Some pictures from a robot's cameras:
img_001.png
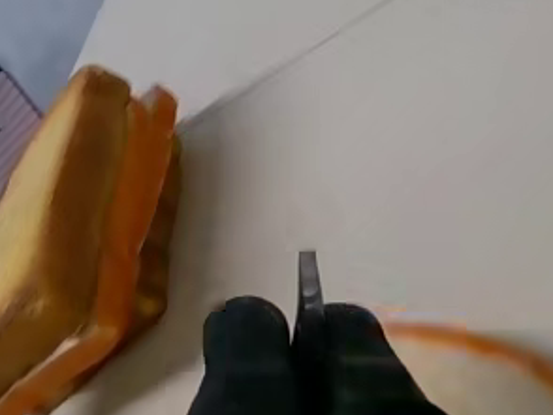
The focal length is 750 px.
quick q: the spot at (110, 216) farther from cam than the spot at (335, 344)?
yes

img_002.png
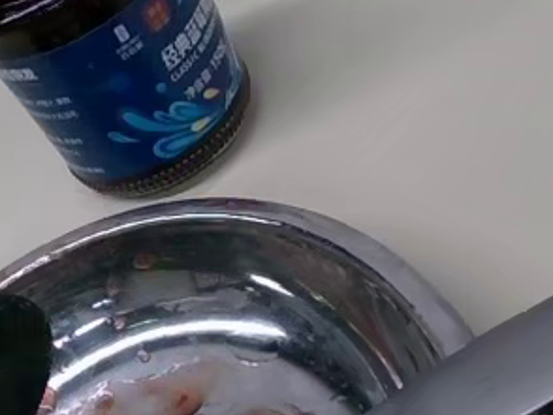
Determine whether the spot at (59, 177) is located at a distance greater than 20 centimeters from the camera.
yes

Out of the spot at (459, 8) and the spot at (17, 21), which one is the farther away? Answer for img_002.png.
the spot at (459, 8)

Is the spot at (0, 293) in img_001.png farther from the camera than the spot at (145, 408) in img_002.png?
yes

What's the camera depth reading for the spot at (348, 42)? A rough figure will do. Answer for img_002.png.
23 centimeters

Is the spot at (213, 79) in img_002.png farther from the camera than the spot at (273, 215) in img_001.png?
no

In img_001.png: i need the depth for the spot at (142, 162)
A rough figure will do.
28 centimeters

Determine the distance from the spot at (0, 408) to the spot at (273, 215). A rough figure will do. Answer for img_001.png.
13 centimeters

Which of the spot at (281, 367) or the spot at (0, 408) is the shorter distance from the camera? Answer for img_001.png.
the spot at (281, 367)

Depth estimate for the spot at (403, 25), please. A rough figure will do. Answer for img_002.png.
23 centimeters

